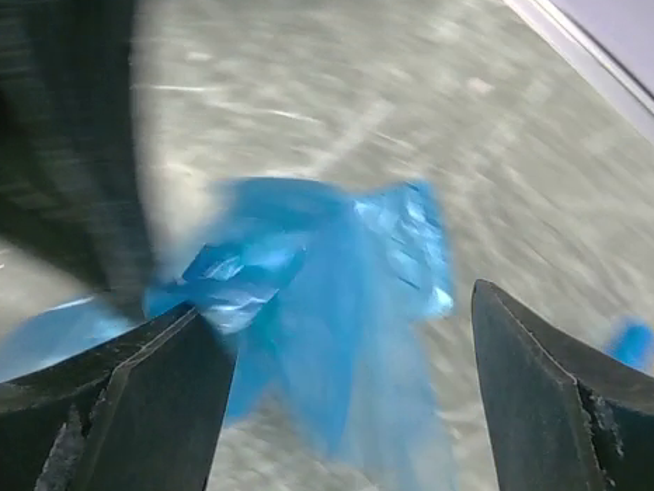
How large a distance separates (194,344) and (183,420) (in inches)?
0.57

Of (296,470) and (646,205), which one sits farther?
(646,205)

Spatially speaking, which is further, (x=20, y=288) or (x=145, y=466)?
(x=20, y=288)

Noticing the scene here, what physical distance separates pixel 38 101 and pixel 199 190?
0.326 meters

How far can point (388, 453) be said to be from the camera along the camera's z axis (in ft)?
1.362

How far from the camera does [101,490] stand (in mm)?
79

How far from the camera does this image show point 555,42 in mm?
511

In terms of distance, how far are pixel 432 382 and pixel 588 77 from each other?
0.324 m

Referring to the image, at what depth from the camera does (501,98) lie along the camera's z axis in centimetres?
49.2

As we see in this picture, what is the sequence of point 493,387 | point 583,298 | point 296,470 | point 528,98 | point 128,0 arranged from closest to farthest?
point 493,387 < point 128,0 < point 296,470 < point 583,298 < point 528,98

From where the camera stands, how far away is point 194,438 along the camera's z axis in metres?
0.116

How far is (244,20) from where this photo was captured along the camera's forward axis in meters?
0.500

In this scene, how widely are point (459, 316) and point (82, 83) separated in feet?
1.173

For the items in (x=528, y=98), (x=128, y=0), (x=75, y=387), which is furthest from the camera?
(x=528, y=98)

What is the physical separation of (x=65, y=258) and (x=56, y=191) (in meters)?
0.024

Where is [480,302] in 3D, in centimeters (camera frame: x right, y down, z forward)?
(3.9, 1.4, 13.8)

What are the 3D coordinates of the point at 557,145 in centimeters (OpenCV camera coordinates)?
(21.0, -9.1, 48.3)

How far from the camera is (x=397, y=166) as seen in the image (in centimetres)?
47.1

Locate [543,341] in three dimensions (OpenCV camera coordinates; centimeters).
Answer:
(3.9, 1.7, 9.6)

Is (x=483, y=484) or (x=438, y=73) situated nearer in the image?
(x=483, y=484)

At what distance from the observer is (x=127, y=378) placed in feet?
0.284

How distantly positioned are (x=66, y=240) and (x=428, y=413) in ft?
1.063

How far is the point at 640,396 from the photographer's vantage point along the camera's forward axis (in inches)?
2.73
